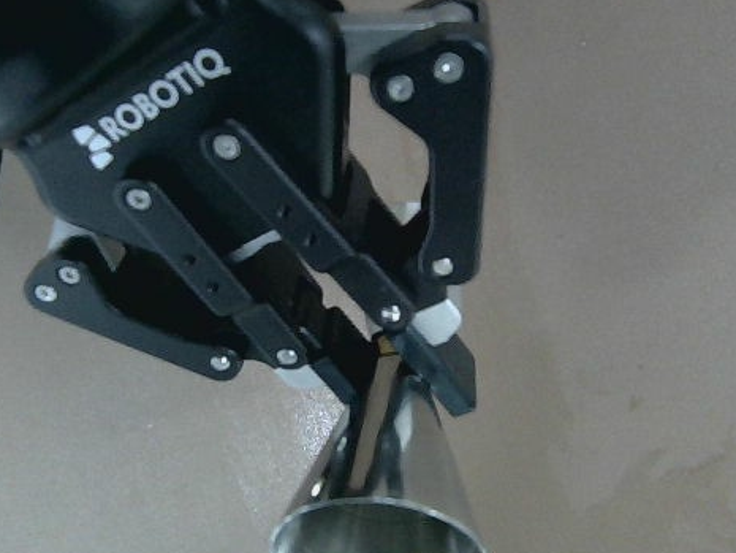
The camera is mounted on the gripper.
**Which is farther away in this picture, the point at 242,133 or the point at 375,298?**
The point at 375,298

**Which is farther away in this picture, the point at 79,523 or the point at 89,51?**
The point at 79,523

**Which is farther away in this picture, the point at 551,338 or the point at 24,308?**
The point at 24,308

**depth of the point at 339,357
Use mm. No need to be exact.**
161 millimetres

